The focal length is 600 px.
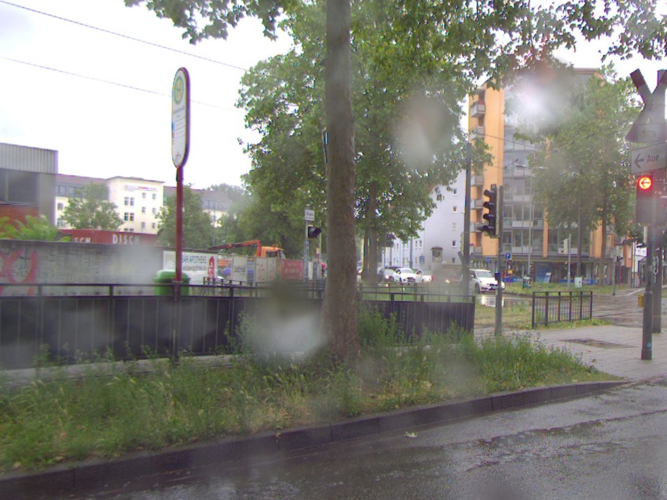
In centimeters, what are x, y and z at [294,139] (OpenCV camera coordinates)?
(-173, -509, 2952)

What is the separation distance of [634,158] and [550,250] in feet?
187

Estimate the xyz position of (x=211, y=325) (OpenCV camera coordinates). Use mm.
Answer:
(-1527, 929, 7943)

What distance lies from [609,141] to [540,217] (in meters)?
57.1

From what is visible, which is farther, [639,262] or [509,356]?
[639,262]

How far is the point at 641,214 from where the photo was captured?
32.7ft

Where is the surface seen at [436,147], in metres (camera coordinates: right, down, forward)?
(5.58, -5.31, 32.14)

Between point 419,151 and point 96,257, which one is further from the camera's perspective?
point 419,151

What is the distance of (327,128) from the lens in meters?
7.25

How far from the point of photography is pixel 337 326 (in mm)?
6951

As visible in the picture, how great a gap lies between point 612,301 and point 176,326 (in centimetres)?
744

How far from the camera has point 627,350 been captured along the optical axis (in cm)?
1036

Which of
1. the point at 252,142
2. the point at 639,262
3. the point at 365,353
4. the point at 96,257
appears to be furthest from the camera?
the point at 252,142

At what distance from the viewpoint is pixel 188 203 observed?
6438 cm

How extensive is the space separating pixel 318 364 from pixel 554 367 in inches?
133

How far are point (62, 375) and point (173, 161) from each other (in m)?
2.69

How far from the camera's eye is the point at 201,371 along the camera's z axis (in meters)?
6.92

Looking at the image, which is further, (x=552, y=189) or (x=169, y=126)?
(x=552, y=189)

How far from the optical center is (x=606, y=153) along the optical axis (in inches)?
407

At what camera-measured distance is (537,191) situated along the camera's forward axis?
56106mm

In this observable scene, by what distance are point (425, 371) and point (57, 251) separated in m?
13.7

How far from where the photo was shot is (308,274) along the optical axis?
23.1 feet

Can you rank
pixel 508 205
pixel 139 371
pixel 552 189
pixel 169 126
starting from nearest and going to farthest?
1. pixel 139 371
2. pixel 169 126
3. pixel 552 189
4. pixel 508 205
